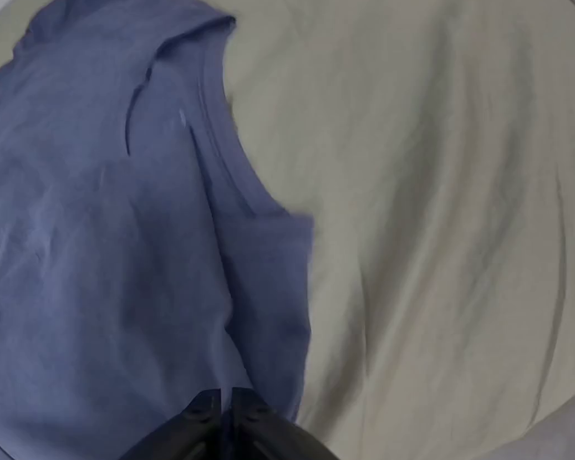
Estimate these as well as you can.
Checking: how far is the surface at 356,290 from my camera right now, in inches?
Roughly 5.5 in.

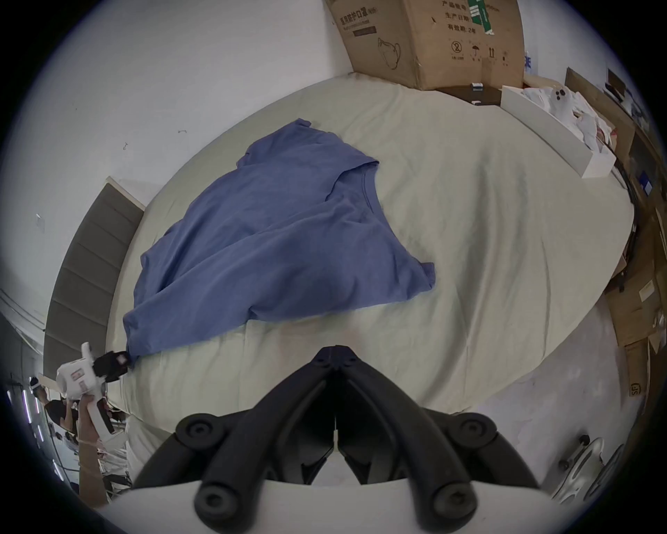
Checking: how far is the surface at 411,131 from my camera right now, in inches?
Roughly 10.9 in.

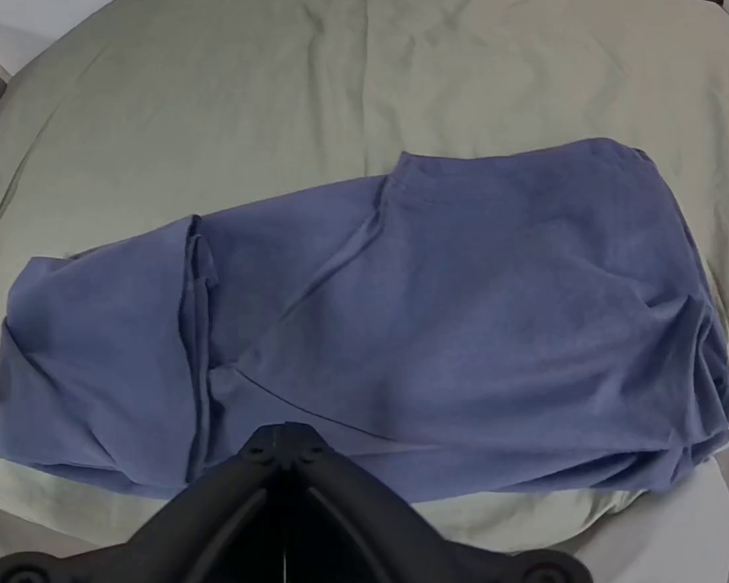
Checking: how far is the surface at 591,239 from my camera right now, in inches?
Roughly 7.2 in.

